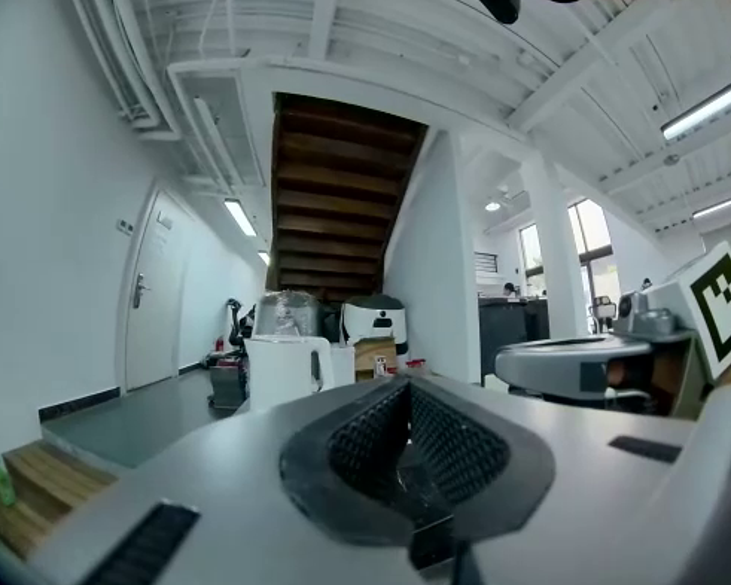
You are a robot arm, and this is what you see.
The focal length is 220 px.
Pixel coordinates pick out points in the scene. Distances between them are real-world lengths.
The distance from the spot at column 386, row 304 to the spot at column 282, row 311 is 3ft.
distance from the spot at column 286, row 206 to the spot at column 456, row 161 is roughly 5ft
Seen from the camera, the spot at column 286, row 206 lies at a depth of 7ft.
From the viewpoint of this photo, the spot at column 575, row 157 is 5ft away.
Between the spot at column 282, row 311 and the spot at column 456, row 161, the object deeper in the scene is the spot at column 282, row 311.
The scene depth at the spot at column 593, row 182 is 6ft.
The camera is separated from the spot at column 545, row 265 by 5ft.
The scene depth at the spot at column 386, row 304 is 6ft.
